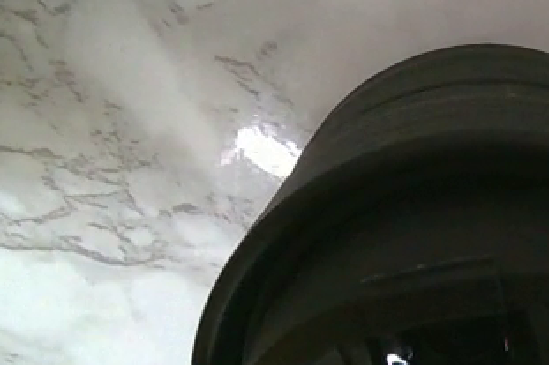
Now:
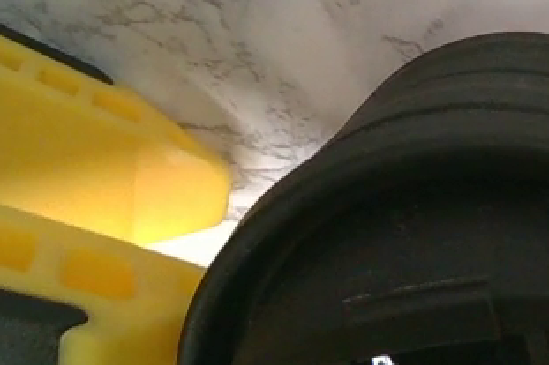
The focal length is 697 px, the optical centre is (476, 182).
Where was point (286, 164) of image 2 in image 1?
[115, 190]
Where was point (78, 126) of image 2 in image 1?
out of view
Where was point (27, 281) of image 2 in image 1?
out of view
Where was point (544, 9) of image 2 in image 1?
[379, 32]
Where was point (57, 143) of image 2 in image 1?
out of view
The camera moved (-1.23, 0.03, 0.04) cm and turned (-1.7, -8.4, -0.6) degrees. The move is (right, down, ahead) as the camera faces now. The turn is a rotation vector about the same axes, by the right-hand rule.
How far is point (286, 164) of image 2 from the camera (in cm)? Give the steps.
Same point in image 1: (115, 190)
Lens distortion: small
Corrected for the turn = (115, 190) rotated by (1.7, 8.4, 0.6) degrees = (236, 166)
Shift in x = 236 - 286 = -50 px
Pixels from centre = 236 - 476 = -240 px
Depth = (focal length * move right - pixels from centre * move ahead) / shift = (697 * (-1.23) - (-240) * 0.04) / (-50) = (-857.31 - (-9.6)) / (-50) = -847.71 / (-50) = 17.0 cm
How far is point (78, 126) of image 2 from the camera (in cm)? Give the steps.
Same point in image 1: out of view, so can't triangulate
Estimated depth ≈ 13.9 cm
